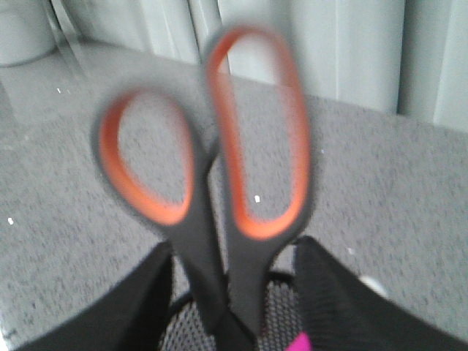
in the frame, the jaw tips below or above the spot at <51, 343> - Above
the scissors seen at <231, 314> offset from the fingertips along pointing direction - 1.5cm
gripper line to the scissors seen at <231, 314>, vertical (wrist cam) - Down: 3.4cm
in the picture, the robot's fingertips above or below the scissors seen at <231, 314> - Above
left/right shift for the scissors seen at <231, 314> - Left: 0.3cm
